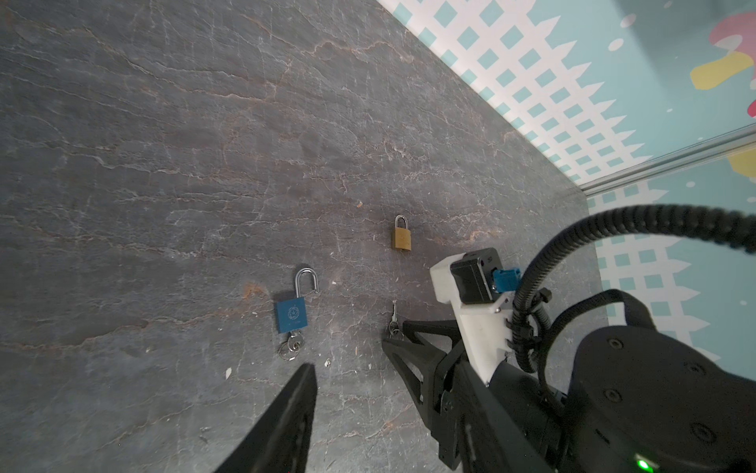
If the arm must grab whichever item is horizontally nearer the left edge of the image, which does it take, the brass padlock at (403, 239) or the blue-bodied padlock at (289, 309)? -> the blue-bodied padlock
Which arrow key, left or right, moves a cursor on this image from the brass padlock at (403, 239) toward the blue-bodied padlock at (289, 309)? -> left
